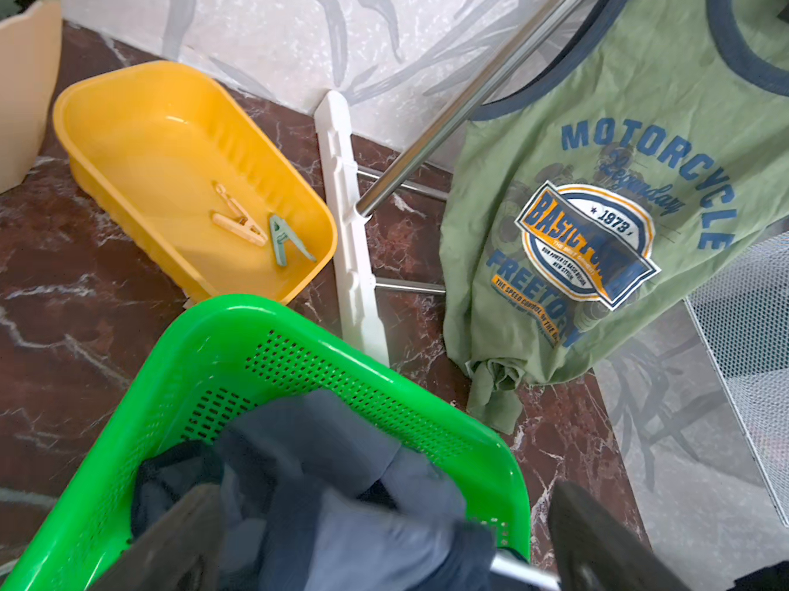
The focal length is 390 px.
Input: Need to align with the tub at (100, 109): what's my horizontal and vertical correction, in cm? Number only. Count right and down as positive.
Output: [-25.9, -5.7]
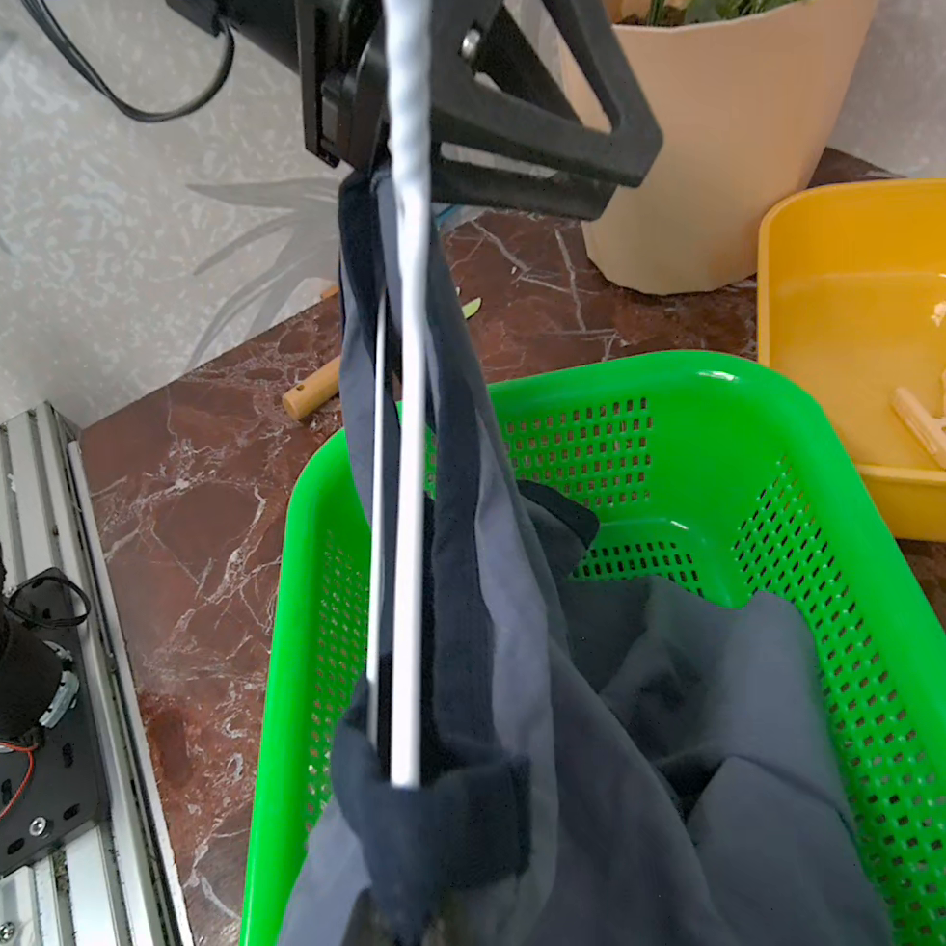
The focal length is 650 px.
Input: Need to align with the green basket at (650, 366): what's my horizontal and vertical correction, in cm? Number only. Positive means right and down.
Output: [12.9, -1.2]
